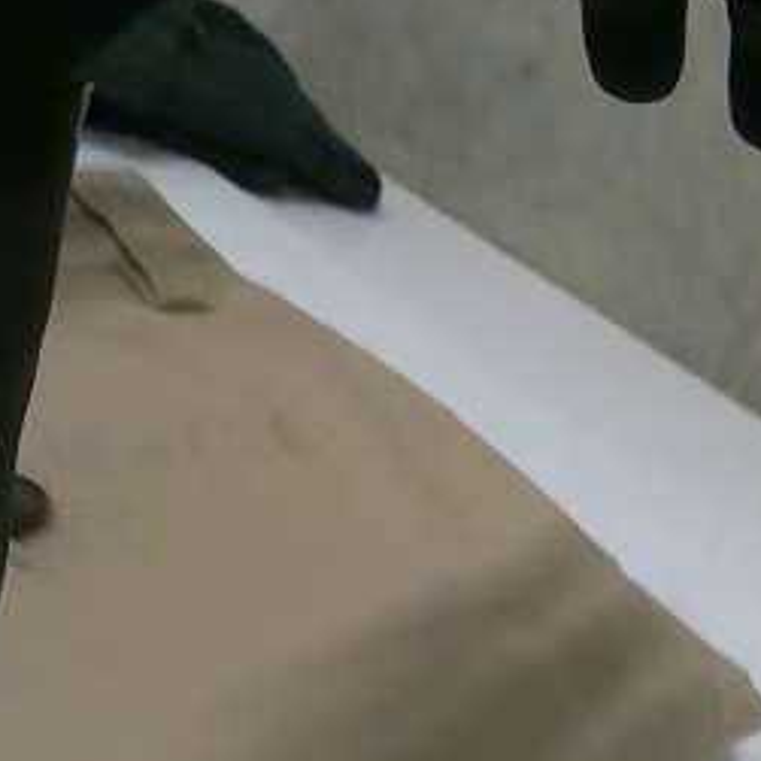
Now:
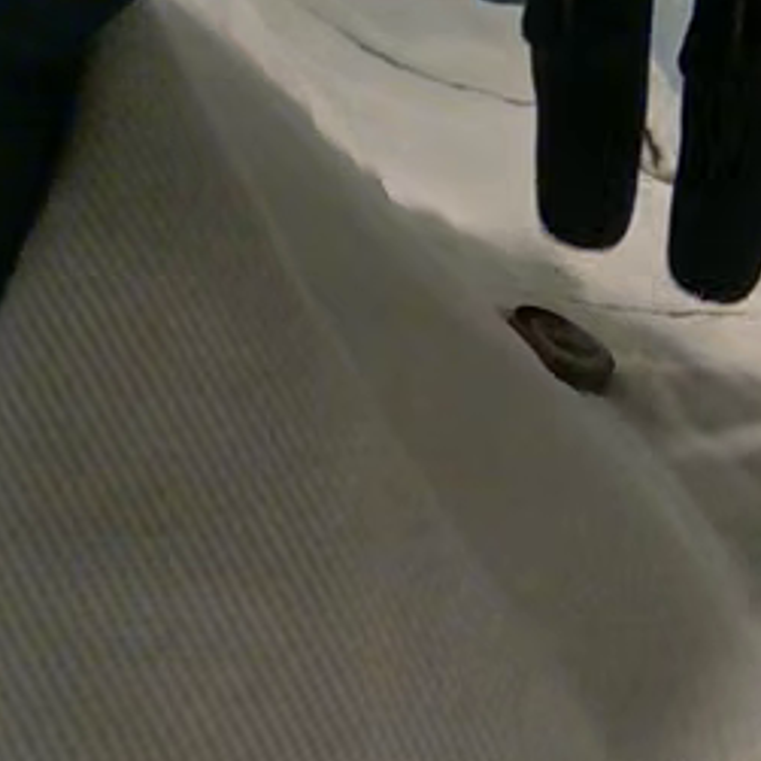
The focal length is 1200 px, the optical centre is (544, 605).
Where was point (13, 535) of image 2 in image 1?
out of view
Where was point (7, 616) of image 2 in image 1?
out of view
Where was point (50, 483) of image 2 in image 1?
out of view
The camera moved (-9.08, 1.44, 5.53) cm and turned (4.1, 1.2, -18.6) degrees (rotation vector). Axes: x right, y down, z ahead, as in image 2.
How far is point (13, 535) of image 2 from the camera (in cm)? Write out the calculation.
In image 1: out of view, so can't triangulate
Estimated depth ≈ 7.1 cm
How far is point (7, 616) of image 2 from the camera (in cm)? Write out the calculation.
In image 1: out of view, so can't triangulate
Estimated depth ≈ 7.2 cm
